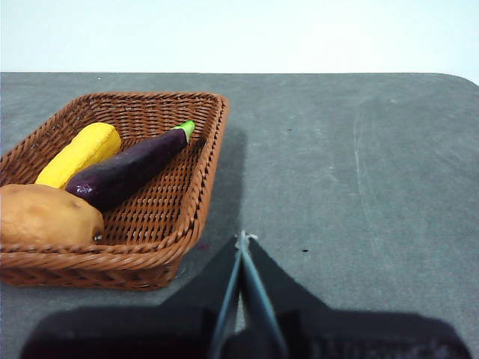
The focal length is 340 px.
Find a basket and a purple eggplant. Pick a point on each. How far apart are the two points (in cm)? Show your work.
Basket: at (157, 224), depth: about 30.6 cm
Purple eggplant: at (105, 183), depth: about 29.4 cm
Gap across the image: about 5.6 cm
Depth gap = 30.6 - 29.4 = 1.2 cm
Distance = sqrt(gap across the image^2 + depth gap^2) = sqrt(5.6^2 + 1.2^2) = 5.7 cm
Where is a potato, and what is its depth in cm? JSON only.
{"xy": [40, 215], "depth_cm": 23.2}
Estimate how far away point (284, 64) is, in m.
0.708
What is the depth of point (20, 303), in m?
0.249
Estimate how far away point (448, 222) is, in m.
0.321
